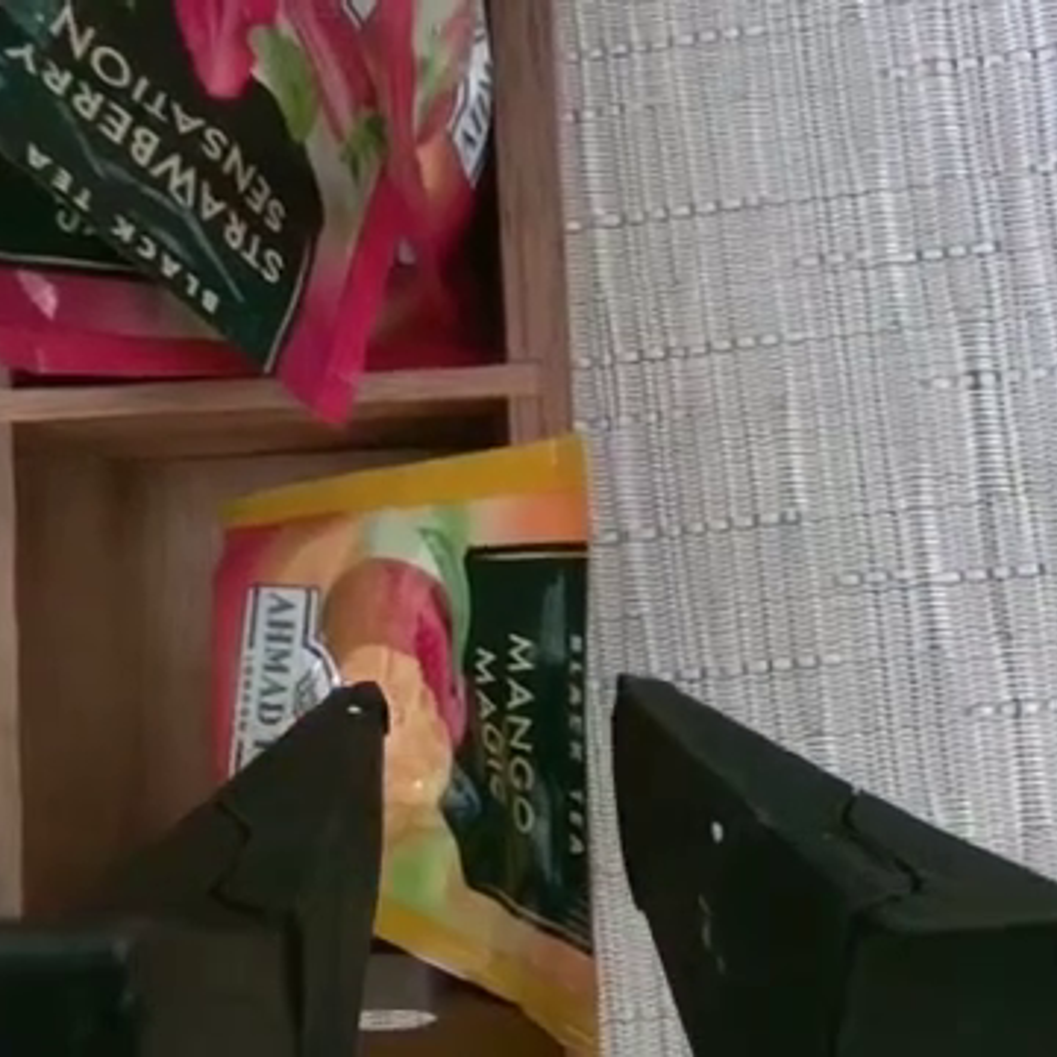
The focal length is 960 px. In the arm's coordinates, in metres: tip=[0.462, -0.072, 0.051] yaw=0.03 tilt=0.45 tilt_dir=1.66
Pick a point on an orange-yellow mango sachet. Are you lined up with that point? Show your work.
Orange-yellow mango sachet: at (438, 691)
Where the gripper would land: (489, 703)
Error right in the image ≈ -0.006 m
Error up in the image ≈ 0.001 m
Image right, in the arm's axes = (cos(yaw), sin(yaw)) = (cos(0.03), sin(0.03)) = (1.000, 0.030)
Image up, in the arm's axes = (-sin(yaw), cos(yaw)) = (-0.030, 1.000)
Move = error right * image right + error up * image up = -0.006 * (1.000, 0.030) + 0.001 * (-0.030, 1.000) = (-0.006, 0.001) m
Goal = tip + move = (0.462, -0.072) + (-0.006, 0.001) = (0.456, -0.071) m
Distance to move = sqrt((-0.006)^2 + 0.001^2) = 0.006 m
Lined up (within 0.02 m)? 0.006 < 0.02, so yes
